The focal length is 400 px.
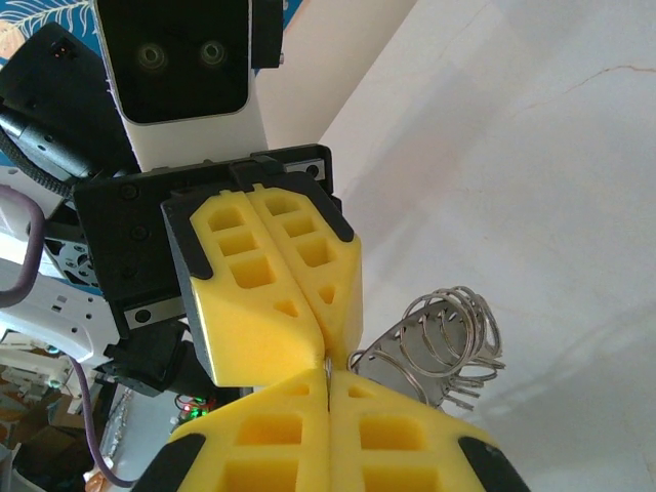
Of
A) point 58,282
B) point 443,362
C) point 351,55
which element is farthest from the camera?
point 351,55

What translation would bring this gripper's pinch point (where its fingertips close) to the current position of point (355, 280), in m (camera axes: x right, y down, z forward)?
(0.007, -0.024, 0.018)

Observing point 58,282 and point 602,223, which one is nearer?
point 602,223

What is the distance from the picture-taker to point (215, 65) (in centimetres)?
12.8

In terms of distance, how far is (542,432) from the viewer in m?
0.188

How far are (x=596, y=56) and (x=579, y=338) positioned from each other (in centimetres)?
19.5

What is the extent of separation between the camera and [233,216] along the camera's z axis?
12.4 centimetres

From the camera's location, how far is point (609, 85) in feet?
0.813

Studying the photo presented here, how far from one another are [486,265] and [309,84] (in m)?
0.505

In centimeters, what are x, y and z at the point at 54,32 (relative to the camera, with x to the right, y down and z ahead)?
(-11.8, -9.3, 17.4)

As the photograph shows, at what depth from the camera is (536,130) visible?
0.915ft

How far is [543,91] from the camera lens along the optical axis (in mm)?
291

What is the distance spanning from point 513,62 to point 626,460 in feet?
0.988

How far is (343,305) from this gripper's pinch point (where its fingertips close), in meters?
0.021

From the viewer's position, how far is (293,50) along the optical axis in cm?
63.3

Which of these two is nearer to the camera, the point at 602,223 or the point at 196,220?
the point at 196,220

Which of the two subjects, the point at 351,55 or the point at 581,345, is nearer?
the point at 581,345

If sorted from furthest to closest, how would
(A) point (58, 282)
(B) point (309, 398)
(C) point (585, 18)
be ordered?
(A) point (58, 282), (C) point (585, 18), (B) point (309, 398)

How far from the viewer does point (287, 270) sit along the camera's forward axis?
0.356 feet

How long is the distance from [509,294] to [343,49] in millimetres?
545

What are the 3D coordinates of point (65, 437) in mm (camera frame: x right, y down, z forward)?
(-1653, 1211, 2525)

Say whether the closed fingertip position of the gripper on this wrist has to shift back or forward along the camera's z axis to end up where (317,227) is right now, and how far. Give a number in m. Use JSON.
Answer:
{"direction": "forward", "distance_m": 0.030}

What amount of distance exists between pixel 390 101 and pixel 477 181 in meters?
0.237

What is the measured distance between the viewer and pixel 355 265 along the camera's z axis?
114 mm

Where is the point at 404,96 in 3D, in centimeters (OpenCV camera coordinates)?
(9.2, -17.5, 47.0)

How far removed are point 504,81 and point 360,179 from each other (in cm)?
18.2

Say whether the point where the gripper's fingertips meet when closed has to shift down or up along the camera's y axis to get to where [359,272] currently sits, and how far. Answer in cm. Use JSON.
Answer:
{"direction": "up", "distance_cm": 2.6}
